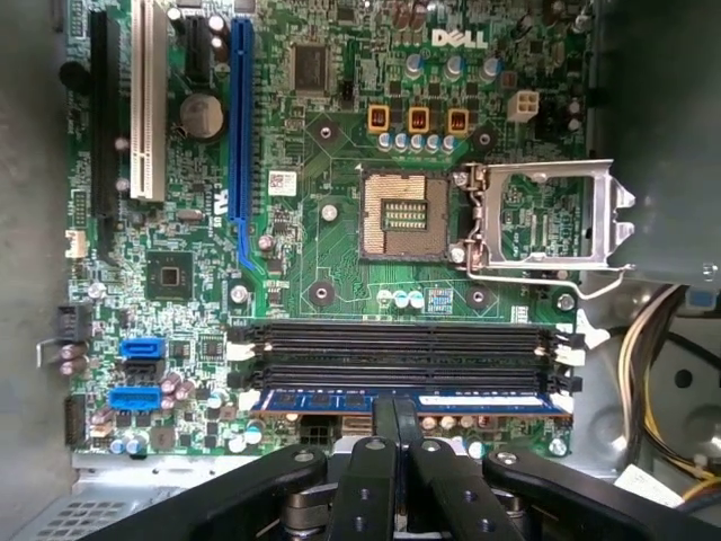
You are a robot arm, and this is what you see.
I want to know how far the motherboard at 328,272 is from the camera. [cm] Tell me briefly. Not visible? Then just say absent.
Around 21 centimeters.
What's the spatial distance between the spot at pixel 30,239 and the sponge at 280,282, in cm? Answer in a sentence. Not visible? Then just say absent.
absent
